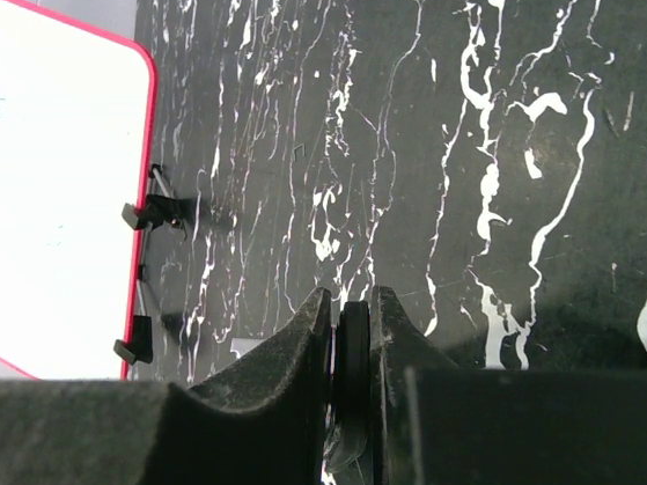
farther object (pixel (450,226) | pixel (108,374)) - pixel (108,374)
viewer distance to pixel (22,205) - 54.0 centimeters
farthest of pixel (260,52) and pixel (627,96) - pixel (260,52)
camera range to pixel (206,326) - 45.5 centimeters
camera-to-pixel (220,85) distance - 43.7 centimeters
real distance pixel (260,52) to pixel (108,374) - 39.3 centimeters
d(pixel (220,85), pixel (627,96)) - 35.7 centimeters
